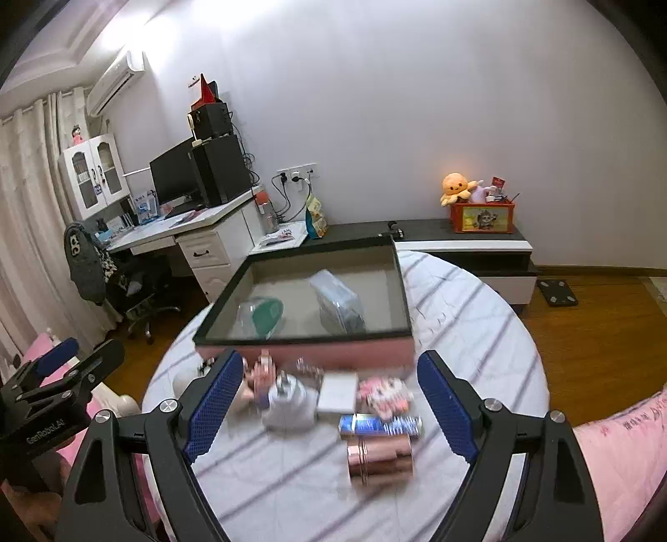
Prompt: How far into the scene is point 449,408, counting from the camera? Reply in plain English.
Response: The distance between the lens and point 449,408 is 75 millimeters.

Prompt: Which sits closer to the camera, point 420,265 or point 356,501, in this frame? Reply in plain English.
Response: Of point 356,501 and point 420,265, the one nearer the lens is point 356,501.

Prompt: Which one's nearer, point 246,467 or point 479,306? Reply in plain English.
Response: Depth-wise, of point 246,467 and point 479,306, the nearer is point 246,467.

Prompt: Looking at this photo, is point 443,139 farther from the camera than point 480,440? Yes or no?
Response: yes

